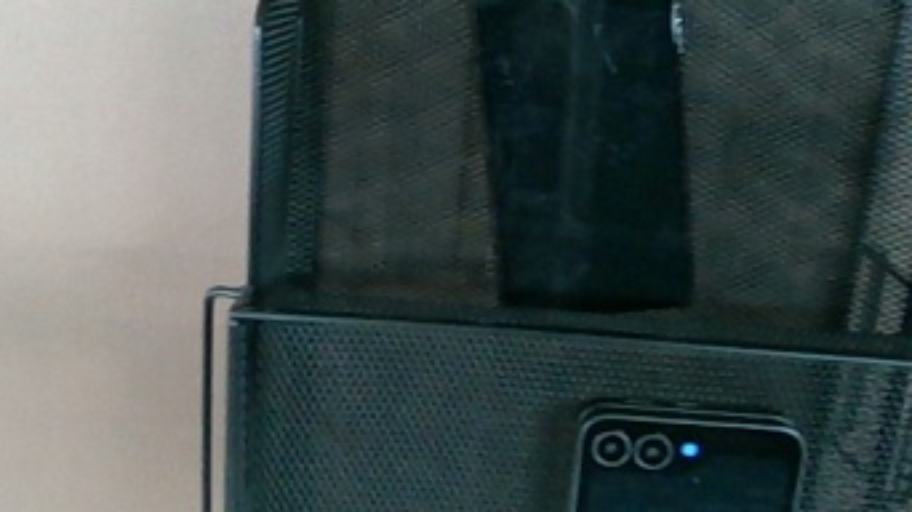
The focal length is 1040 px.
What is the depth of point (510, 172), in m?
0.369
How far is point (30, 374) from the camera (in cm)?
49.5
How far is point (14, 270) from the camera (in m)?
0.482
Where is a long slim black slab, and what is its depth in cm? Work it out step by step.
Location: (574, 81)
Endpoints: (485, 95), (682, 86)
Size in the image = √((682 − 485)² + (95 − 86)²) = 197 px
Physical size ≈ 6.8 cm
Depth = focal length × physical size ÷ size in the image = 1040 × 6.8 ÷ 197 = 35.9 cm
